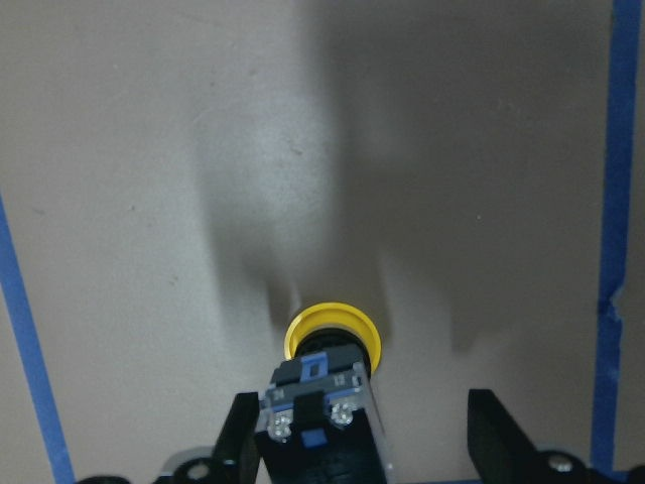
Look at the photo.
Work out how far the surface at <218, 160> is from the surface at <572, 220>. Round it. approximately 14 centimetres
Work out how far the surface at <507, 200> is from the surface at <211, 464>. Round it. approximately 14 centimetres
Work out how far the surface at <354, 156> is from the surface at <462, 312>. Round it. approximately 8 centimetres
Say how much deeper the surface at <572, 220> sits than the surface at <211, 464>. Round it. approximately 8 centimetres
Is the surface at <462, 312> at less than 28 centimetres from the camera? yep
Where along the depth axis is the surface at <238, 56>, counting from the camera? Round it. approximately 17 centimetres
